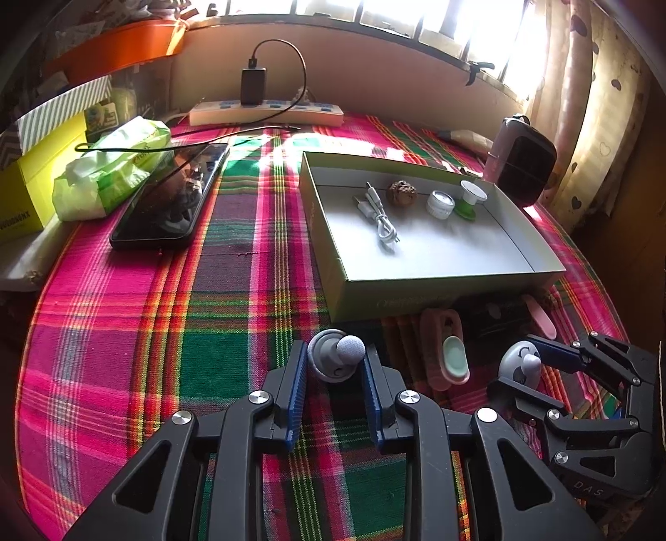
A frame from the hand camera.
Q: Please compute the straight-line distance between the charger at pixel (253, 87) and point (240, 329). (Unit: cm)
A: 38.4 centimeters
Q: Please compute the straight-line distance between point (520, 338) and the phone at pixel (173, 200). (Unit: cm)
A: 28.4 centimeters
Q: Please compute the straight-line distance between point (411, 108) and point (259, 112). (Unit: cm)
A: 37.3 centimeters
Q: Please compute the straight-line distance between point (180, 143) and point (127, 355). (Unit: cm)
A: 28.9 centimeters
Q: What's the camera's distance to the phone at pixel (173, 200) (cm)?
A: 17.0 centimeters
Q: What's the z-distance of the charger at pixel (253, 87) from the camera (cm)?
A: 30.4 centimeters
